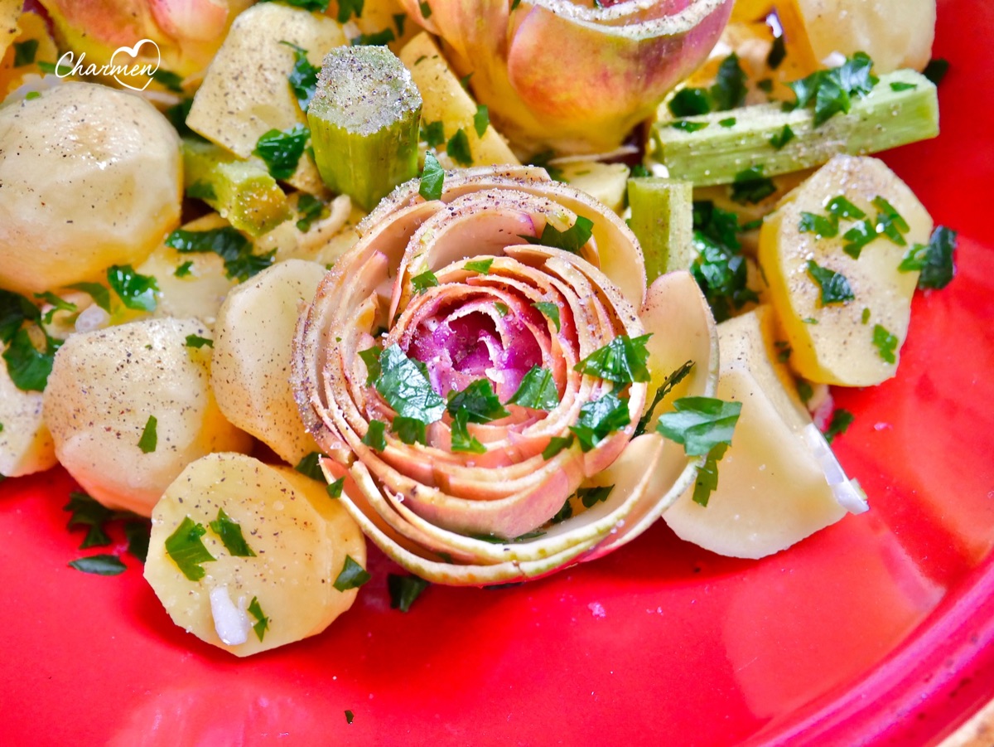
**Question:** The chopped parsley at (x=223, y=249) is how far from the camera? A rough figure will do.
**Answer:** approx. 8 inches

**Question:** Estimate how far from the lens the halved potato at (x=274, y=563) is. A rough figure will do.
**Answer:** approx. 8 inches

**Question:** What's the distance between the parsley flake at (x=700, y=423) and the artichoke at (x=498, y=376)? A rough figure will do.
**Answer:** approx. 1 inch

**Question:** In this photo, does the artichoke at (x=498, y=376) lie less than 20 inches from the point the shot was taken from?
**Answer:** yes

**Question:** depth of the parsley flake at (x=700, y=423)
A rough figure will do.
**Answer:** approx. 7 inches

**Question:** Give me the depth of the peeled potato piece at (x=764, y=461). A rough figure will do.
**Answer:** approx. 8 inches

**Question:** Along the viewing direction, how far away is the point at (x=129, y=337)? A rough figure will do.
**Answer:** approx. 8 inches

